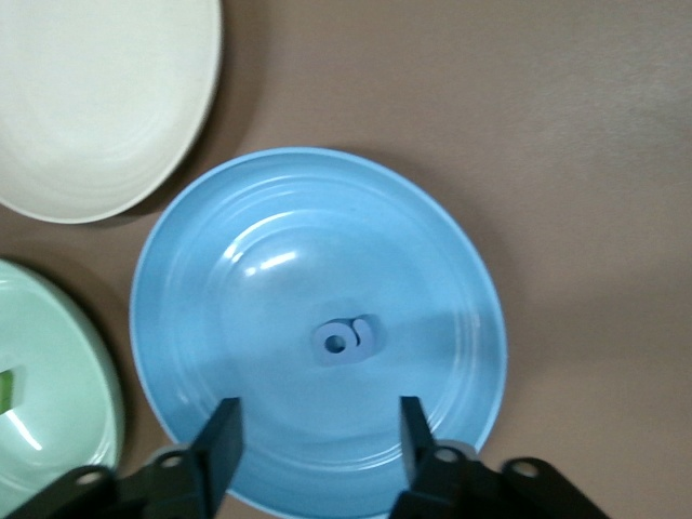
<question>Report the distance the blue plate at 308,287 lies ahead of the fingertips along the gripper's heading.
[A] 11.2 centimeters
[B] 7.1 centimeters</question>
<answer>[B] 7.1 centimeters</answer>
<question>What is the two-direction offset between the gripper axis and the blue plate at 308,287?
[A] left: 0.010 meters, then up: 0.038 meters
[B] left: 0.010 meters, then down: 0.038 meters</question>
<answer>[A] left: 0.010 meters, then up: 0.038 meters</answer>
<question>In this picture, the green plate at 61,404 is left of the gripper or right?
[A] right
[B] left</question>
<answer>[B] left</answer>
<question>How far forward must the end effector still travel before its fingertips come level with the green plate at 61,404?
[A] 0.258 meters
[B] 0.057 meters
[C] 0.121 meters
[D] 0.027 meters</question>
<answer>[C] 0.121 meters</answer>
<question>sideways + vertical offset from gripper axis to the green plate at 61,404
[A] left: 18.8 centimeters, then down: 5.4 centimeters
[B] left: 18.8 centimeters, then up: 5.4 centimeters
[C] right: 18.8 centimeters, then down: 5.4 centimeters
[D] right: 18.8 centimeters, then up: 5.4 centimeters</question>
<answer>[A] left: 18.8 centimeters, then down: 5.4 centimeters</answer>
